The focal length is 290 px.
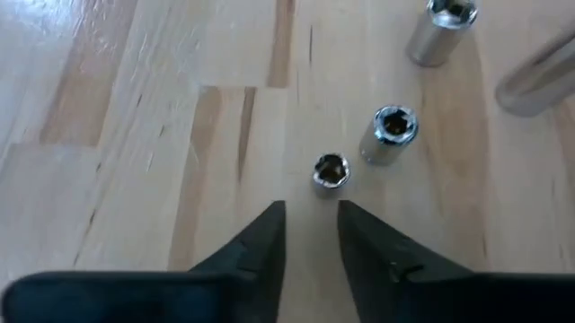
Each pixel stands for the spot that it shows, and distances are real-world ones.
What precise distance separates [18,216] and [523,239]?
0.699ft

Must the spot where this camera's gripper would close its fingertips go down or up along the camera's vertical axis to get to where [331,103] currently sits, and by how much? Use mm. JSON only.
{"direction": "up", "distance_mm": 47}

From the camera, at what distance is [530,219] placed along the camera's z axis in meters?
0.116

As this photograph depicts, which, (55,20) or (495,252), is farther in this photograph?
(55,20)

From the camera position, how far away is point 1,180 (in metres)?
0.132

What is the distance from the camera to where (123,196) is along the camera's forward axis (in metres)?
0.127

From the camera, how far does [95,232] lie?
12.4cm

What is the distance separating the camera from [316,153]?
128 millimetres

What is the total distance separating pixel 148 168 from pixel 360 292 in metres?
0.102

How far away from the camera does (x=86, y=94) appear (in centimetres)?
14.3

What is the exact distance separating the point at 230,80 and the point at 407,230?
105mm

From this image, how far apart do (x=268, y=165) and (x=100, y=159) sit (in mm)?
78

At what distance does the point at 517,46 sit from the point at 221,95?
14.4cm

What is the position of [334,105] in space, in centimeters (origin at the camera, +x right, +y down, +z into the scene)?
(2.1, -2.7, 13.5)

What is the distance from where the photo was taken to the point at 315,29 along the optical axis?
147 mm

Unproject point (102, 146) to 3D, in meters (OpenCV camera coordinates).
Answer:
(-0.087, -0.008, 0.135)

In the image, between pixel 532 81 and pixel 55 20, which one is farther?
pixel 55 20

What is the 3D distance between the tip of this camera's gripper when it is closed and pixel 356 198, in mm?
22

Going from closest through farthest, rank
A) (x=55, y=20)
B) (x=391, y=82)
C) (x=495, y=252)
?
1. (x=495, y=252)
2. (x=391, y=82)
3. (x=55, y=20)

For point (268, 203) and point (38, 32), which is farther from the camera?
point (38, 32)

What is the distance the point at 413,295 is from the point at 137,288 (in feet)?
0.158

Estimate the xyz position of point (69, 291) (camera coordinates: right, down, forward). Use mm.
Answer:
(-27, 16, 35)

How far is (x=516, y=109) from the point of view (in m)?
0.126

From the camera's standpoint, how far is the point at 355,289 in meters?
0.088

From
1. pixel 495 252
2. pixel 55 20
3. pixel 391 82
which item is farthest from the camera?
pixel 55 20

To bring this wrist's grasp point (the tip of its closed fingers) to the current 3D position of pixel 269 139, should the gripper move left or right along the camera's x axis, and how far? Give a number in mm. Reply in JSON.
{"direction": "left", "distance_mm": 19}

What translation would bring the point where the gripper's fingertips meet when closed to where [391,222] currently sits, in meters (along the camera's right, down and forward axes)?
(0.031, 0.005, 0.009)
